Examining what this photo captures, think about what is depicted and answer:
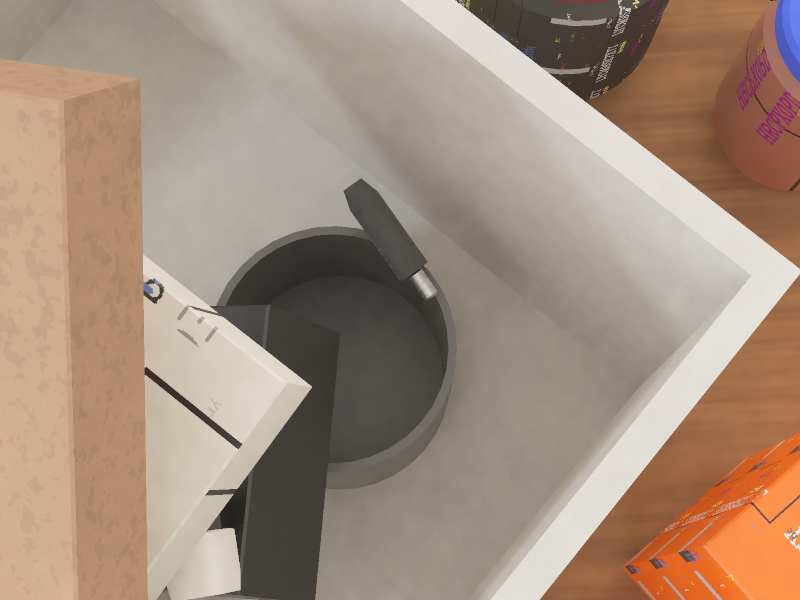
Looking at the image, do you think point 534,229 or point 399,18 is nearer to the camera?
point 399,18

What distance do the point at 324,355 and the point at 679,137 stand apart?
0.690 feet

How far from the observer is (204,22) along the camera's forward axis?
65.2 centimetres

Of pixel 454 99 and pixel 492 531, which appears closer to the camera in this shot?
pixel 454 99

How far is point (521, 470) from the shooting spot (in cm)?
64.8

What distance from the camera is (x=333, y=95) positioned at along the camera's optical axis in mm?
603

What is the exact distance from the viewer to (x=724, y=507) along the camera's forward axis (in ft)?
1.730

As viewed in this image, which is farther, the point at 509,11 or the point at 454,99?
the point at 509,11

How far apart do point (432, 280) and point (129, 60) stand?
18.1 centimetres

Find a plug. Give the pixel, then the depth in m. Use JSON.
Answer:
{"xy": [388, 236], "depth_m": 0.573}

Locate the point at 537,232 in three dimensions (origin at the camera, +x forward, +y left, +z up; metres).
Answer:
(0.561, -0.047, 0.023)

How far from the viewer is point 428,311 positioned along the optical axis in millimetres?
629

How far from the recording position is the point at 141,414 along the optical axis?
1.331ft

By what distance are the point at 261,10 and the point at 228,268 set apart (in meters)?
0.128

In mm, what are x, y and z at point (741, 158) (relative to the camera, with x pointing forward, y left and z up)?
(657, -136, 56)

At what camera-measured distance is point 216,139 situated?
0.674m

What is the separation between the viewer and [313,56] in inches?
22.66

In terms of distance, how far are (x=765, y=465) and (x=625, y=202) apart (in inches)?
5.14
